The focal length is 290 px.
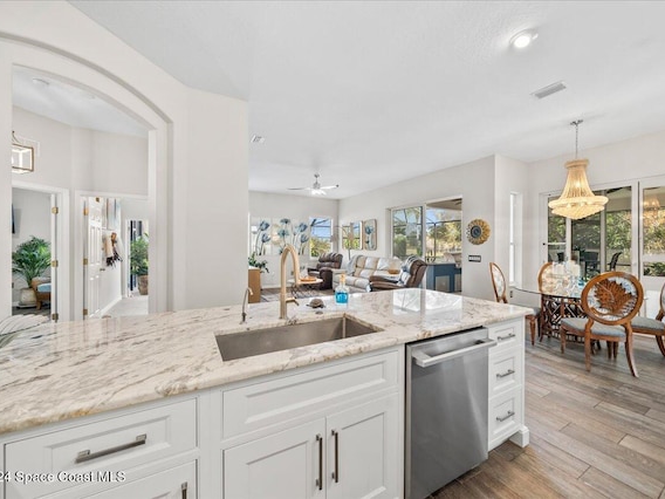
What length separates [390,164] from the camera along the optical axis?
17.7 ft

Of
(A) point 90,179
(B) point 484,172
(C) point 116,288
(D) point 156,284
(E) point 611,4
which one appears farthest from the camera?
(C) point 116,288

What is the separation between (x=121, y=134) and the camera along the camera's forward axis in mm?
4139

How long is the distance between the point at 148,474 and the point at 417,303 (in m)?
1.67

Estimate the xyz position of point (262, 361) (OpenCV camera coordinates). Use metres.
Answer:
(-0.25, 0.41, 1.07)

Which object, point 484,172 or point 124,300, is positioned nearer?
point 484,172

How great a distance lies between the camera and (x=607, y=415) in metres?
2.11

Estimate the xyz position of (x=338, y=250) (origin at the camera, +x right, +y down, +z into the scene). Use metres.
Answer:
(0.24, 0.02, 9.50)

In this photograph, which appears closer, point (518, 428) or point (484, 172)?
point (518, 428)

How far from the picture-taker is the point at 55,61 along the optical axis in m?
1.80

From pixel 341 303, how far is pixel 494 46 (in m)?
2.24

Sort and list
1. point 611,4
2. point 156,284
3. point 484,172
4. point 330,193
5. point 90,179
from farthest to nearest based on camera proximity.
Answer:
point 330,193 → point 484,172 → point 90,179 → point 156,284 → point 611,4

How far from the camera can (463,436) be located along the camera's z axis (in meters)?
1.51

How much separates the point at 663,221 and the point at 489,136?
8.59 ft

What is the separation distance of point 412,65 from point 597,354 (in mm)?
3793

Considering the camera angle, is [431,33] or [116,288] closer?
[431,33]

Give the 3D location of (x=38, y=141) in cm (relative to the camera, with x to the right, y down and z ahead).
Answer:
(-344, -127, 349)

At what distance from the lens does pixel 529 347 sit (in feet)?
11.6

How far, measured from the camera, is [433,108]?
3136 millimetres

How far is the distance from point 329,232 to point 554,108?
273 inches

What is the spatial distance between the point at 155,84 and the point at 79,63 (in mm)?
524

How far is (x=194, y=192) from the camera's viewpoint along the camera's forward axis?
2735mm

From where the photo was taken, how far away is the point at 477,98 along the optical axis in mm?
2915
